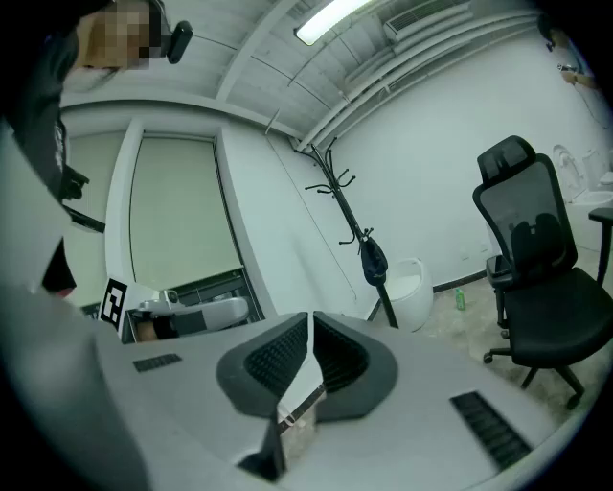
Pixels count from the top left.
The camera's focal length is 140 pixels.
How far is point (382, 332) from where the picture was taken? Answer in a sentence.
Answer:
From where the picture was taken, point (382, 332) is about 7.1 centimeters away.
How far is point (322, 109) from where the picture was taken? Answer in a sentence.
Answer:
From where the picture was taken, point (322, 109) is about 169.4 centimeters away.
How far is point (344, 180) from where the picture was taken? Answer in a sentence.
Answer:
From where the picture was taken, point (344, 180) is about 202.3 centimeters away.
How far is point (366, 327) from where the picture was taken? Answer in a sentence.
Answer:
From where the picture was taken, point (366, 327) is about 7.8 centimeters away.
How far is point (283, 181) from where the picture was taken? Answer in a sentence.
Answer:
From where the picture was taken, point (283, 181) is about 149.3 centimeters away.
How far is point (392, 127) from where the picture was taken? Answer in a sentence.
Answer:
From where the picture was taken, point (392, 127) is about 143.5 centimeters away.
